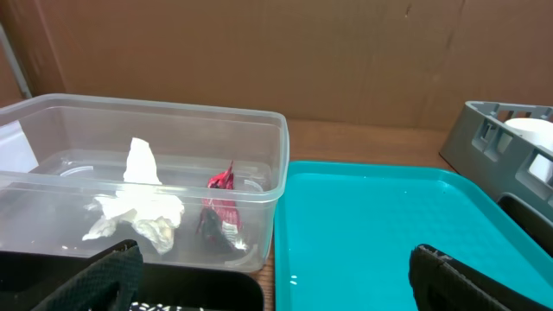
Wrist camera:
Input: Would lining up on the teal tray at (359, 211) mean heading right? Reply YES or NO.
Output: YES.
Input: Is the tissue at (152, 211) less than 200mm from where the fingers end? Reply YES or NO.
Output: YES.
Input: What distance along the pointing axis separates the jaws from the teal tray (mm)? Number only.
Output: 225
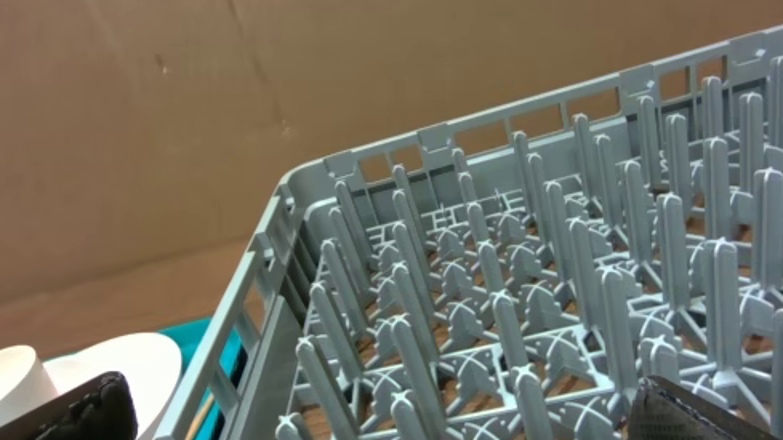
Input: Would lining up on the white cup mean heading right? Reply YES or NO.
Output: NO.
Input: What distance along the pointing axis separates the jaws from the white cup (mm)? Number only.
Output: 176
